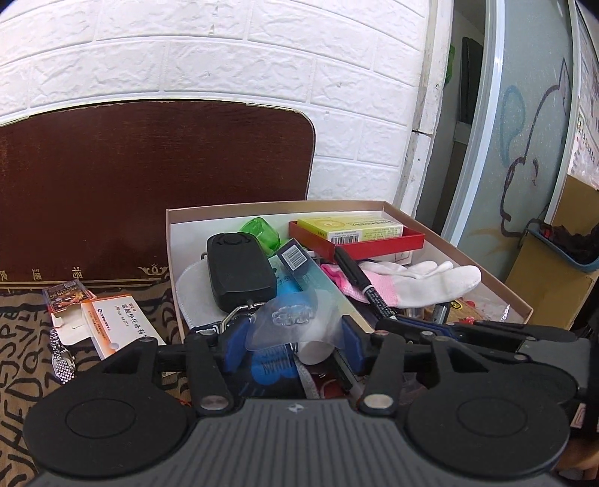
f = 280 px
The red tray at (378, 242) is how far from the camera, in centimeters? 27.7 centimeters
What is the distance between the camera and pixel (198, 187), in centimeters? 30.5 centimeters
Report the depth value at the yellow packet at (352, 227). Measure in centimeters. 30.6 centimeters
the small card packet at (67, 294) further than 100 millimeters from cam yes
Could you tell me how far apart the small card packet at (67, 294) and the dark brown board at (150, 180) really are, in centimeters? 17.2 centimeters
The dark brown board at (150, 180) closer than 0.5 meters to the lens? yes
